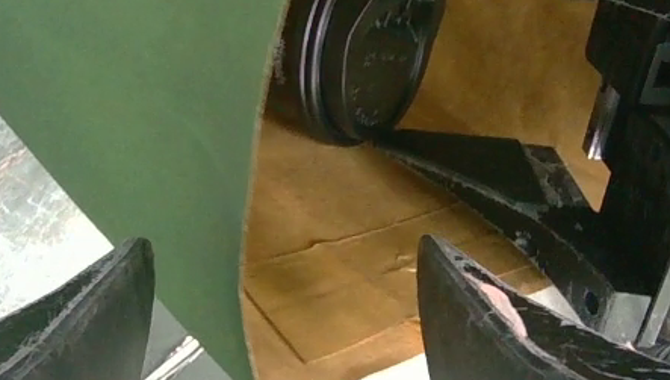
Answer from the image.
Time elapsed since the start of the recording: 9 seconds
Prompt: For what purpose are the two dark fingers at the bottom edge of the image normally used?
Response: They are normally used to grasp and hold objects.

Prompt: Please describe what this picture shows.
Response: The picture shows two dark gripper fingers in front of a green panel, a brown cardboard-like surface, a round black object and a black angular structure.

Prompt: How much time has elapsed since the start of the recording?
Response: The elapsed time is 9 seconds.

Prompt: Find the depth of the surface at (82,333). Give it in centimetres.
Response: 9 cm

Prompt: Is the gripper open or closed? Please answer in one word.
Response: Open

